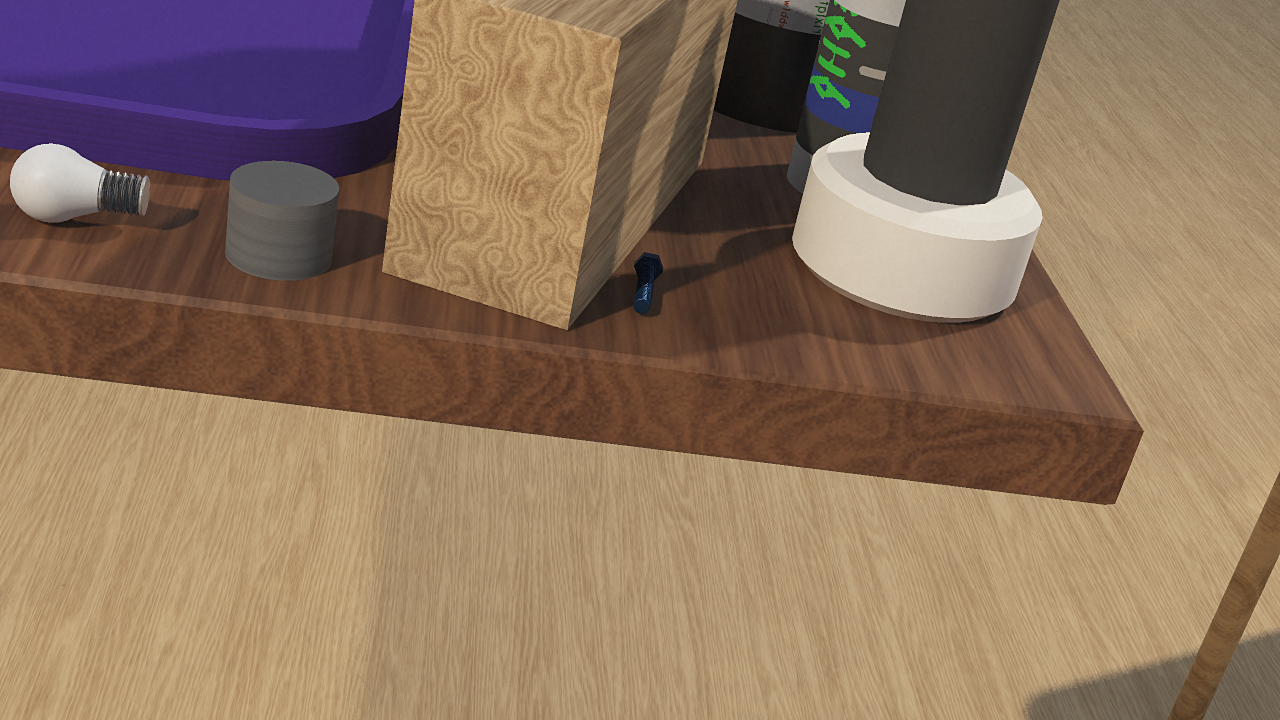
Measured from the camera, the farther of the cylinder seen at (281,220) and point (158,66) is point (158,66).
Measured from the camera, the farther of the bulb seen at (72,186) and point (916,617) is point (916,617).
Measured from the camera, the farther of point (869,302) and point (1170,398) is point (1170,398).
